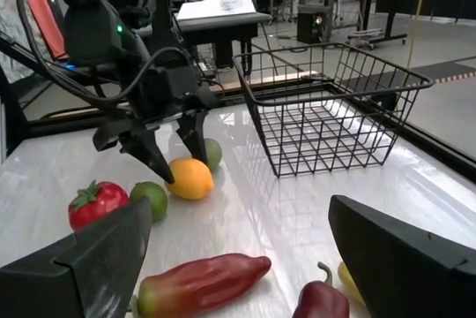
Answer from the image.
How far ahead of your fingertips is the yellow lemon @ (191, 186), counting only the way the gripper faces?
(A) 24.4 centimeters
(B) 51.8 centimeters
(A)
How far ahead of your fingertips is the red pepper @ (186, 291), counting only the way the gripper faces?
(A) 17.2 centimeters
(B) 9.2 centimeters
(B)
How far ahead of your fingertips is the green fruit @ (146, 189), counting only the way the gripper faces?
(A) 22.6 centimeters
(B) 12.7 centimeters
(A)
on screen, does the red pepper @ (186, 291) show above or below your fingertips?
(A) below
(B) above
(A)
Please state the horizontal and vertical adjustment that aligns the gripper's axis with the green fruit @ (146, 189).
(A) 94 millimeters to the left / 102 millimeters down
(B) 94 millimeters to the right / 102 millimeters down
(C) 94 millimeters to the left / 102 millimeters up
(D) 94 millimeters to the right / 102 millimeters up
(A)
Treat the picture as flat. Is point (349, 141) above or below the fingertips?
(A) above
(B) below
(A)
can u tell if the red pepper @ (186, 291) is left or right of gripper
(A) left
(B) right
(A)
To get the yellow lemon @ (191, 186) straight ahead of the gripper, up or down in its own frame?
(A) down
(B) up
(A)
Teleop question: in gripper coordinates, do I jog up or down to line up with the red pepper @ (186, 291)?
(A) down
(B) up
(A)
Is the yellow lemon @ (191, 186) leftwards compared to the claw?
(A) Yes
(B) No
(A)
